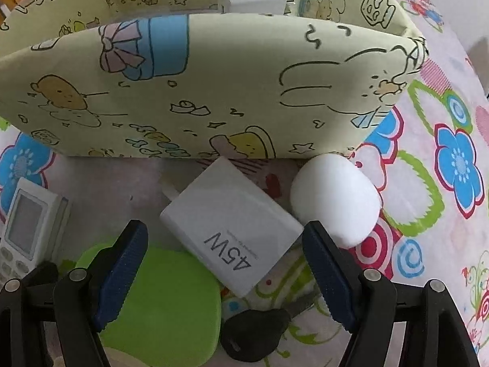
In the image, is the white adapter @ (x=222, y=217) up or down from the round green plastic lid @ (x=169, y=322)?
up
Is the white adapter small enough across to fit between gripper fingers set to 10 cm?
yes
